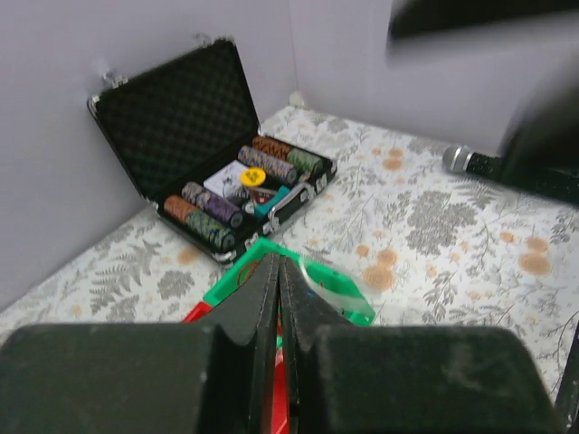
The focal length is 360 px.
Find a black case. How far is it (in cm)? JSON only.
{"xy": [175, 122], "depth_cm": 65.4}
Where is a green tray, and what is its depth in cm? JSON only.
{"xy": [336, 282], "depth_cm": 44.3}
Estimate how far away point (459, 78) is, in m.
0.678
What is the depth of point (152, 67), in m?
0.626
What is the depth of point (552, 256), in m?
0.505
